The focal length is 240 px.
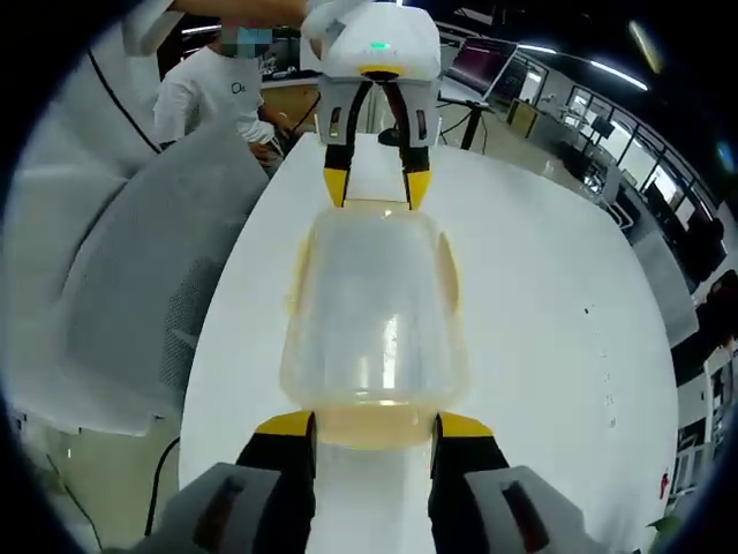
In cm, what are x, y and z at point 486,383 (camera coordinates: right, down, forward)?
(13.0, 10.2, 23.9)

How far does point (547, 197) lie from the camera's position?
1.621 feet

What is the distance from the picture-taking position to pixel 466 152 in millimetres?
547

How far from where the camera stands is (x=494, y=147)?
96.22 inches

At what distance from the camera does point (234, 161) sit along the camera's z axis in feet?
1.057

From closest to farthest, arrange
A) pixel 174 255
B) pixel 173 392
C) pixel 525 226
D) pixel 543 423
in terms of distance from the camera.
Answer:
pixel 173 392 → pixel 543 423 → pixel 174 255 → pixel 525 226

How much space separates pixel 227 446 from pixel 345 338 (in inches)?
6.79

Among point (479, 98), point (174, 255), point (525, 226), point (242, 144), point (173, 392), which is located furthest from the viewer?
point (479, 98)

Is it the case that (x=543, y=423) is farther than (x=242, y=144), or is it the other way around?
(x=242, y=144)

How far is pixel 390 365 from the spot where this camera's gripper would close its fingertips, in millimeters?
60

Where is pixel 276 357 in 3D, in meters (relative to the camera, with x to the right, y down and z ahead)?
(-0.100, 0.067, 0.237)

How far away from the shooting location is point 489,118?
11.077 feet

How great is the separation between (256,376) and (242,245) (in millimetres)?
191

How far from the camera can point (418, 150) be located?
17.7 centimetres

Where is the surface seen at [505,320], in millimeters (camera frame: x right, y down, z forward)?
(178, 35, 284)

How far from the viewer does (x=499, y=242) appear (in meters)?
0.360

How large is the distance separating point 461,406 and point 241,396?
9.08 inches

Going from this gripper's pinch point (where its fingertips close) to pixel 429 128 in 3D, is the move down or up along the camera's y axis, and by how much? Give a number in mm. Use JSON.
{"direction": "up", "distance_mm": 192}

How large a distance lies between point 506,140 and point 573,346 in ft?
13.008

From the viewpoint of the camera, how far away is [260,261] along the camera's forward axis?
29.8 cm

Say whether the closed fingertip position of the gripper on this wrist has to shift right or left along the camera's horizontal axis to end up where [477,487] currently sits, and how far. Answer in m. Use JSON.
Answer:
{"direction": "right", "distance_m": 0.018}

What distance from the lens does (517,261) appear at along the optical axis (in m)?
0.343

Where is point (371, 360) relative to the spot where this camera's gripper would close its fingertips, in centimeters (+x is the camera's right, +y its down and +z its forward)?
(-1.0, -0.2, 6.1)

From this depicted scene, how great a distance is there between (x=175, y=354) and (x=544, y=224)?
68.7 centimetres

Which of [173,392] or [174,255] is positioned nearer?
[173,392]

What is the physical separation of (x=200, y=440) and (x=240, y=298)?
178mm

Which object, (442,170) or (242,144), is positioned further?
(442,170)
